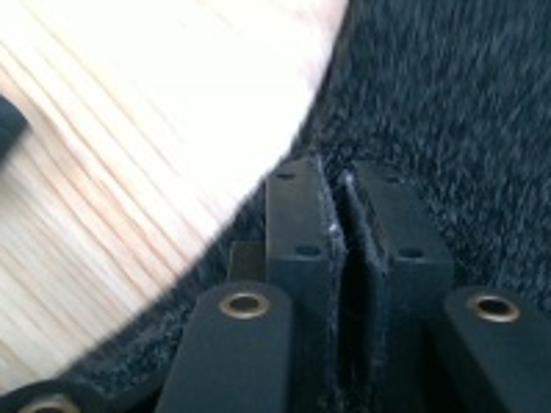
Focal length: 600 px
### Find the distance between point (42, 159) and the camera. In cm, please. Return JSON.
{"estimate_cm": 15.5}

### How far is point (297, 192) from where the picture was taken? In cm, please. Return JSON.
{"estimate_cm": 10.0}

### distance from point (297, 192) to point (214, 248)? In cm, please. Return JSON.
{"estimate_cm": 4.7}

### How far is point (184, 37) from where the picture was taken? In cm, please. Return JSON.
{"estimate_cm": 17.3}

### At what distance from the camera does point (422, 256) appear? In cm, please. Return JSON.
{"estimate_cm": 7.9}

